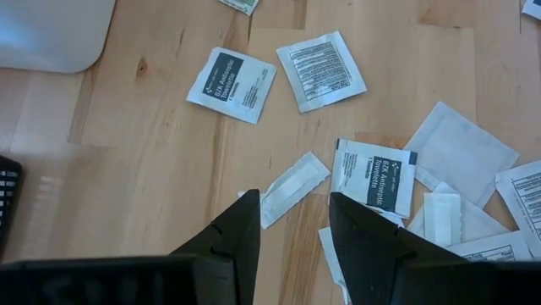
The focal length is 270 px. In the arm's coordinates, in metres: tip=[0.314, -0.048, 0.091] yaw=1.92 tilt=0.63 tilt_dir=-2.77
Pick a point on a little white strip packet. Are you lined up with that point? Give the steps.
Little white strip packet: at (291, 186)
Where the gripper would land if lowered vertically: (290, 215)
Error right in the picture ≈ 0.001 m
Error up in the picture ≈ 0.020 m
Picture right, in the arm's axes = (cos(yaw), sin(yaw)) = (cos(1.92), sin(1.92)) = (-0.342, 0.940)
Picture up, in the arm's axes = (-sin(yaw), cos(yaw)) = (-0.940, -0.342)
Move = error right × picture right + error up × picture up = 0.001 × (-0.342, 0.940) + 0.020 × (-0.940, -0.342) = (-0.019, -0.006) m
New position = tip + move = (0.314, -0.048) + (-0.019, -0.006) = (0.295, -0.054) m
Distance to move = √((-0.019)² + (-0.006)²) = 0.01992 m
Lined up (within 0.02 m)? 0.01992 < 0.02, so yes
